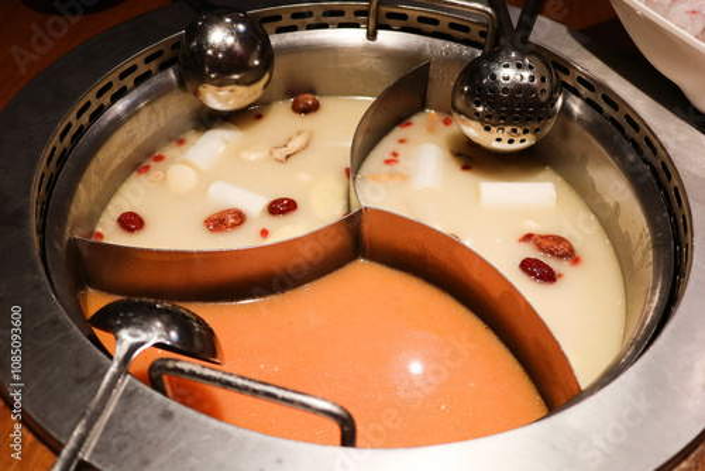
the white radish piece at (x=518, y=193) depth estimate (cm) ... 63.6
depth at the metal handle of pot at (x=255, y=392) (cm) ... 45.9
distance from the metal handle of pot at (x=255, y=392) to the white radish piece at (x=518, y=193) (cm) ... 25.0
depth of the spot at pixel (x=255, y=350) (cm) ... 57.7
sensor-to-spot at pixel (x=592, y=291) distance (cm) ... 59.3
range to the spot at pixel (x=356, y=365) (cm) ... 57.2
